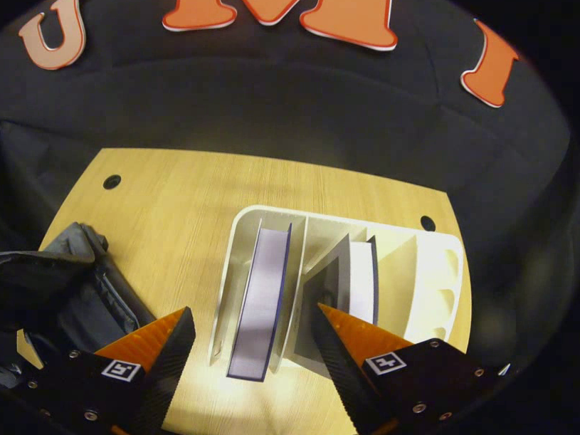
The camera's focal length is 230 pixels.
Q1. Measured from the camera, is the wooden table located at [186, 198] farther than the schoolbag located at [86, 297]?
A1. yes

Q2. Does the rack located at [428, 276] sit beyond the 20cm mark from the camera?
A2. yes

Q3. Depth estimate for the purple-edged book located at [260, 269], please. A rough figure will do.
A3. approx. 19cm

